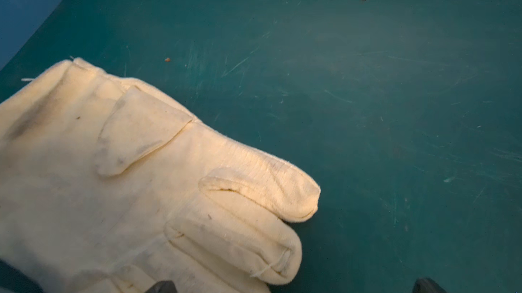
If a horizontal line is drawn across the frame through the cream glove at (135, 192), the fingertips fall below it.
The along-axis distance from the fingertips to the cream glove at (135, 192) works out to 7.3 cm.
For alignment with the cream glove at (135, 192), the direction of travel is left.
